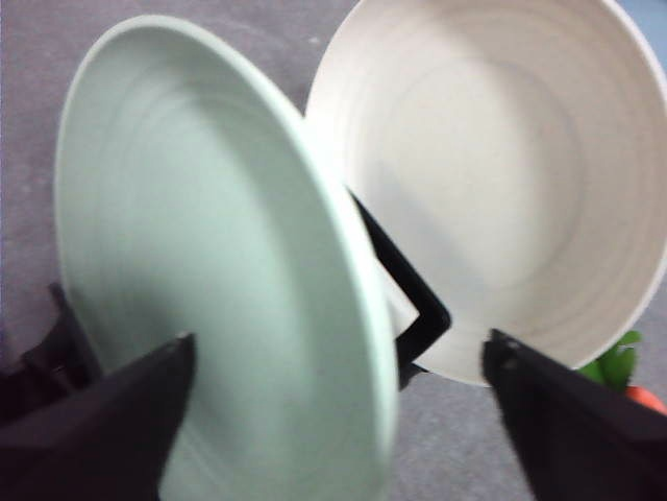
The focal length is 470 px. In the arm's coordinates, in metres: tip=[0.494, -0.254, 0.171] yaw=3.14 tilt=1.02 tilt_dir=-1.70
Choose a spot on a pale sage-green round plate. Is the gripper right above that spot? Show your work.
Pale sage-green round plate: at (204, 224)
Spot straight below the gripper: (340, 346)
Gap right in the image ≈ -0.048 m
Gap up in the image ≈ 0.060 m
Image right, in the arm's axes = (cos(yaw), sin(yaw)) = (cos(3.14), sin(3.14)) = (-1.000, 0.002)
Image up, in the arm's axes = (-sin(yaw), cos(yaw)) = (-0.002, -1.000)
Move = gap right * image right + gap up * image up = -0.048 * (-1.000, 0.002) + 0.060 * (-0.002, -1.000) = (0.048, -0.060) m
Goal = tip + move = (0.494, -0.254) + (0.048, -0.060) = (0.542, -0.314) m
Distance to move = sqrt(0.048^2 + (-0.060)^2) = 0.077 m
Lined up (within 0.02 m)? 0.077 >= 0.02, so no
